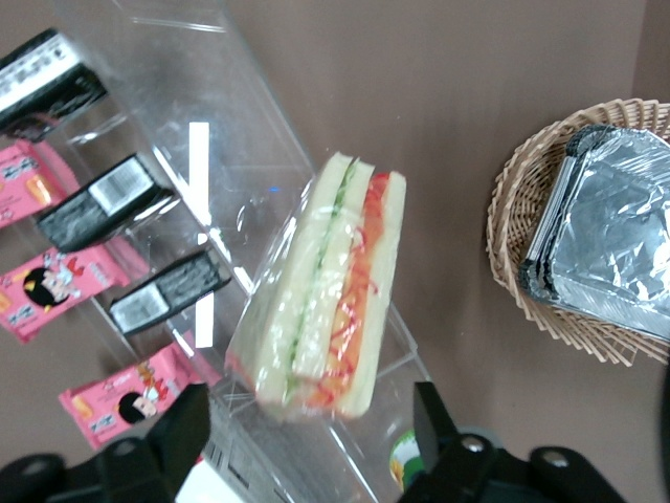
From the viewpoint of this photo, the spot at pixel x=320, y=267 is 184 millimetres away.
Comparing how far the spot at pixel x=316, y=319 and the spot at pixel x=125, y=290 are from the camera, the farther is the spot at pixel x=125, y=290.
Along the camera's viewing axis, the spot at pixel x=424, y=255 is 416 millimetres out.
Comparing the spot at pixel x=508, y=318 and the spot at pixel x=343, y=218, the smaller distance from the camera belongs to the spot at pixel x=343, y=218.
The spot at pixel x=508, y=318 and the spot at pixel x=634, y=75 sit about 278 millimetres from each other.
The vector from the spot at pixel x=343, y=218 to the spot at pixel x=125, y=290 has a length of 282 millimetres.
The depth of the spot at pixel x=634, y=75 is 405 millimetres.
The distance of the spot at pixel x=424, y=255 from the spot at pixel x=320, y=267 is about 251 millimetres.
